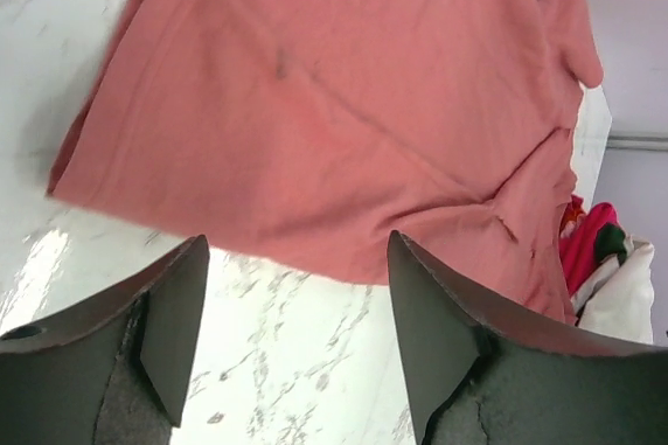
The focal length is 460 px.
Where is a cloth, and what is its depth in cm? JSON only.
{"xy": [576, 247], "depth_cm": 60.6}
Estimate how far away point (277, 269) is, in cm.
28.6
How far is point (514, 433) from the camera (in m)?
0.064
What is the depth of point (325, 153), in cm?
30.2
